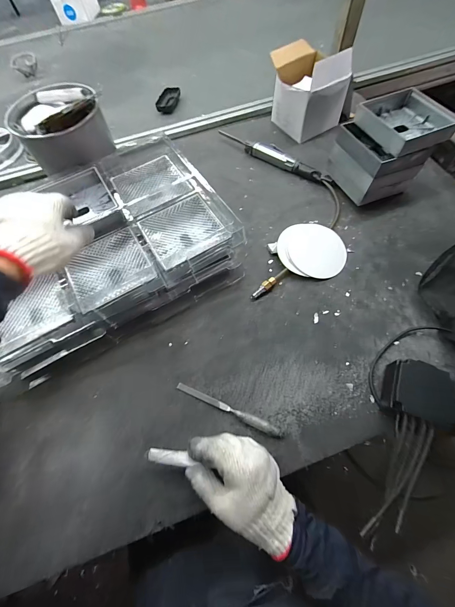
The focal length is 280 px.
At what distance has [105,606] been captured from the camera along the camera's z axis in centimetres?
96.7

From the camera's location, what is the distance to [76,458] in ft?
1.390

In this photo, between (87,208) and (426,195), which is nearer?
(87,208)

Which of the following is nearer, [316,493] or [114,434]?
[114,434]

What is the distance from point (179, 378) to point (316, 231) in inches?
15.66

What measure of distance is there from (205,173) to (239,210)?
0.156m

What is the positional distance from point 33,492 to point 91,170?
0.572 m

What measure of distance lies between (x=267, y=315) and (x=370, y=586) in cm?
36.7

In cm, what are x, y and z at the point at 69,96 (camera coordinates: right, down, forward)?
(-32.6, -42.7, 56.8)

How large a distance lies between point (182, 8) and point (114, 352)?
1469mm

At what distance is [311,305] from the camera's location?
0.519 metres

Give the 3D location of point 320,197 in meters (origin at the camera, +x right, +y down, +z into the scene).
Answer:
(0.217, -0.247, 0.642)

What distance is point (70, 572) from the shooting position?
3.202ft

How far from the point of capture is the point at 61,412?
458mm

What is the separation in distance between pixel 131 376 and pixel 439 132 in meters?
0.720

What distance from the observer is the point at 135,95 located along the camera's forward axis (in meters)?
0.885

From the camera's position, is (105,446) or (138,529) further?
(105,446)

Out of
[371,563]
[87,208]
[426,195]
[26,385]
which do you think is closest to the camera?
[371,563]

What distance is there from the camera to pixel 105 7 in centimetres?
118.8

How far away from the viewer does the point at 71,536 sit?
37.6 centimetres

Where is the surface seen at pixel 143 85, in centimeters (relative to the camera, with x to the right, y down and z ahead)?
(-28.1, -72.4, 91.6)

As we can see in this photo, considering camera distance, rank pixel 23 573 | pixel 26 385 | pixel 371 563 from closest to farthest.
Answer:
pixel 371 563
pixel 23 573
pixel 26 385

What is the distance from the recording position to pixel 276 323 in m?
0.504
